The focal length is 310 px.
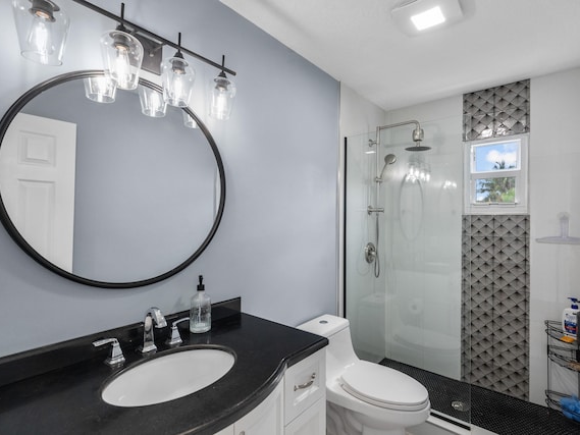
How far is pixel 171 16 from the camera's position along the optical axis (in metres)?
1.35

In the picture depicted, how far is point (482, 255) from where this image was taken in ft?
8.18

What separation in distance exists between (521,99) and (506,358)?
204 centimetres

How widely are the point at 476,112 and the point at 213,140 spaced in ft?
7.45

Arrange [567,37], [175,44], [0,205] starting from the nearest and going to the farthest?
1. [0,205]
2. [175,44]
3. [567,37]

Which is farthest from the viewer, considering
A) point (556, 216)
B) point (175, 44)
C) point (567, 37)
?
point (556, 216)

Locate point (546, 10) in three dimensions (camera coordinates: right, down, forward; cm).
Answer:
(131, -106, 153)

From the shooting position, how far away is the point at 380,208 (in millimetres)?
2473

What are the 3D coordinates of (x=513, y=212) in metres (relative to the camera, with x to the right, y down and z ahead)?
(1.76, -0.04, 2.37)

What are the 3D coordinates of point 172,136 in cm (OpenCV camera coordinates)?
(-51, -35, 136)

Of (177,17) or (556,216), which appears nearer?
(177,17)

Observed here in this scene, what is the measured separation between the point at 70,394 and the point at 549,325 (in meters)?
2.85

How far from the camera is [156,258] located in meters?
1.30

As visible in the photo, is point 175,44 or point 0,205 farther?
point 175,44

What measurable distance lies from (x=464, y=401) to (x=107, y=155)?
96.5 inches

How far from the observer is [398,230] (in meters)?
2.41

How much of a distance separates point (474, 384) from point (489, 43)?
101 inches

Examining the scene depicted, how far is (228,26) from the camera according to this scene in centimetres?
159

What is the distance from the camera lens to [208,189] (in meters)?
1.49

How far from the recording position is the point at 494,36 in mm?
1751

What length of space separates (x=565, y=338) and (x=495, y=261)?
65 cm

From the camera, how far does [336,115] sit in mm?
2379

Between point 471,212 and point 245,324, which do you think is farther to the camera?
point 471,212
